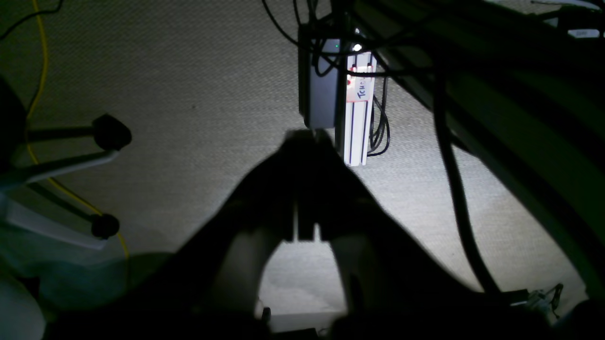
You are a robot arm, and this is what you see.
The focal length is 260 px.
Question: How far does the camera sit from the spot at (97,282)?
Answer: 110.2 cm.

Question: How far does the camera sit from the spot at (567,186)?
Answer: 9.0 cm.

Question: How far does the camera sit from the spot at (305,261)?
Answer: 108.9 cm.

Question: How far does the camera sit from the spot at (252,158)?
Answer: 71.3 cm.

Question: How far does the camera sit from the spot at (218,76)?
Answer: 56.6 cm.

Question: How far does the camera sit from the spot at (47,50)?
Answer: 52.1 cm.

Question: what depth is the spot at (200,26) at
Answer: 50.2 cm.

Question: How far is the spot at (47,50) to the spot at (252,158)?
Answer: 48.2 cm.

